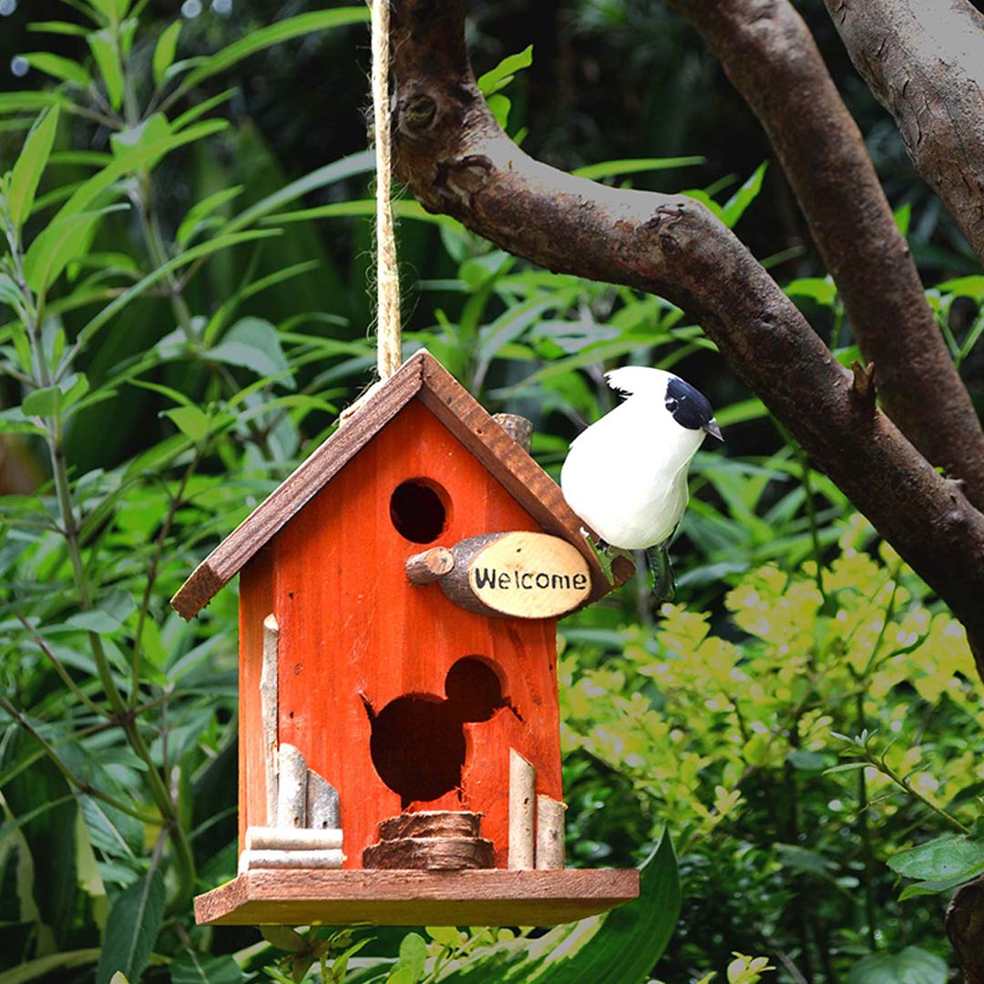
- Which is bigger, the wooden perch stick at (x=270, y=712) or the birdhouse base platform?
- The birdhouse base platform
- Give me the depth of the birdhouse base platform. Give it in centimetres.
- About 67.2 centimeters
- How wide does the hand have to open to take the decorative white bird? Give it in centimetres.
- About 4.1 centimeters
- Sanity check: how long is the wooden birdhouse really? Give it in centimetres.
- About 19.9 centimeters
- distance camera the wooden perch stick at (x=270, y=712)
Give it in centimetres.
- About 70.5 centimeters
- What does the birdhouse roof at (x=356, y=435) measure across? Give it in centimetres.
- About 13.6 centimeters
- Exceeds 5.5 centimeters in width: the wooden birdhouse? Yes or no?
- Yes
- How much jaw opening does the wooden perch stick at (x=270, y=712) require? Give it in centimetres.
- About 0.5 centimeters
